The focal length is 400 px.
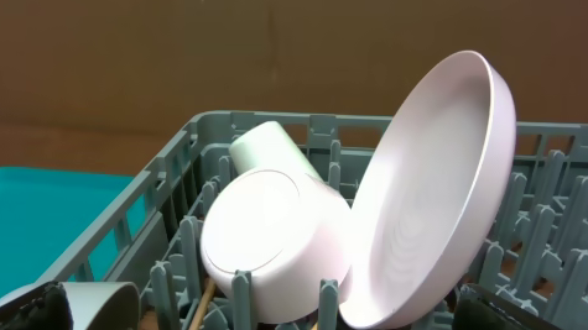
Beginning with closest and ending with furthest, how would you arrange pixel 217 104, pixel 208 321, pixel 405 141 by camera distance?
pixel 208 321 < pixel 405 141 < pixel 217 104

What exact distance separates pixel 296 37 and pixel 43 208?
394mm

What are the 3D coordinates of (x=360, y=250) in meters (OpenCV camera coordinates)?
(0.048, 0.063, 0.302)

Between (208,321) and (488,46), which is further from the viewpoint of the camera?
(488,46)

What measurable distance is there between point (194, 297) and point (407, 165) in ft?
0.657

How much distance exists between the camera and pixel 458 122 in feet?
0.870

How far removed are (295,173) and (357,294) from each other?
3.54 inches

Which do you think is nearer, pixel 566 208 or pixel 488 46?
pixel 566 208

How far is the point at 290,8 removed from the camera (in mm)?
541

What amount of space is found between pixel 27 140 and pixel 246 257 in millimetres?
603

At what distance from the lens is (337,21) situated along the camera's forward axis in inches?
21.19

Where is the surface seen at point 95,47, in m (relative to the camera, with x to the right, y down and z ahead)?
(-0.325, -0.193, 0.628)

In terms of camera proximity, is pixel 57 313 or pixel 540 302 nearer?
pixel 57 313

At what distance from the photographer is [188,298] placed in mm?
324

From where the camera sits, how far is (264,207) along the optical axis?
278 mm

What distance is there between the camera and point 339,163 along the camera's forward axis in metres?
0.476

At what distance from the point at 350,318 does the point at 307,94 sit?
401 millimetres

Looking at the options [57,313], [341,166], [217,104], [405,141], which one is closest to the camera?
[57,313]

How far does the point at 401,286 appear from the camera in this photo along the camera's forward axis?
255 mm

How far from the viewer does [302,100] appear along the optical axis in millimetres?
599

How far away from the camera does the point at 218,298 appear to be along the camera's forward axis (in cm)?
31.8

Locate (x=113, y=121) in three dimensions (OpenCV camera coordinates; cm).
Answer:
(-32.2, -7.7, 68.9)

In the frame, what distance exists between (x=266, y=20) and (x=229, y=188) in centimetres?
33.1
